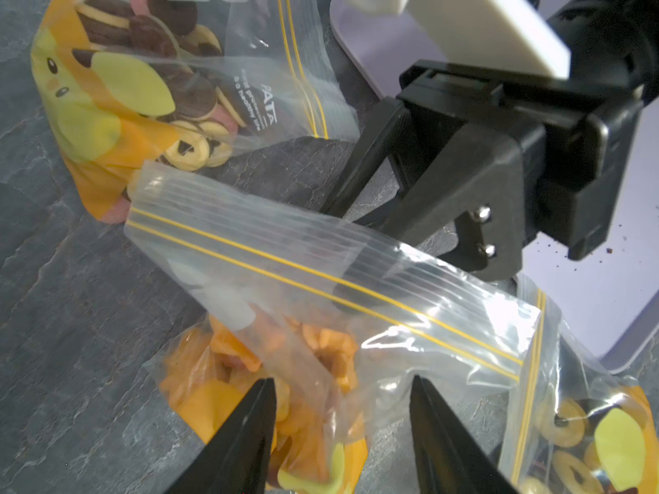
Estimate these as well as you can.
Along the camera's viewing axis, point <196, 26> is 167 mm out.
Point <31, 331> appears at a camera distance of 193 mm.
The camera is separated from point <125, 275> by 202 mm.
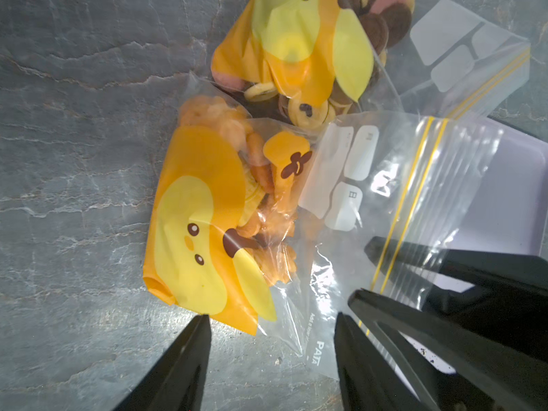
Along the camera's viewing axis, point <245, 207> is 137 mm out.
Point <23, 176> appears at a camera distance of 141 mm.
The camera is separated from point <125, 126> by 157 mm.
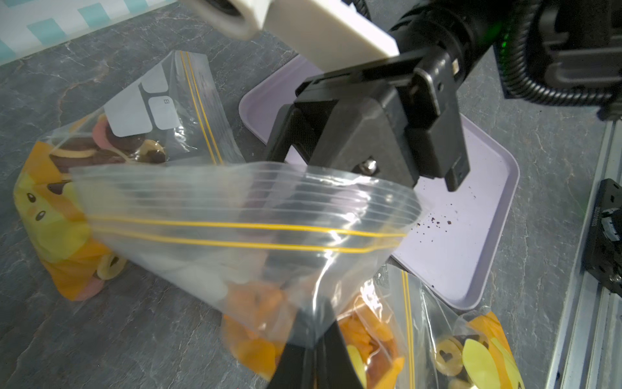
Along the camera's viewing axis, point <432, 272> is 270 mm out.
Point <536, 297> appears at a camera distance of 289 mm.
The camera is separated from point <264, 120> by 296 mm.
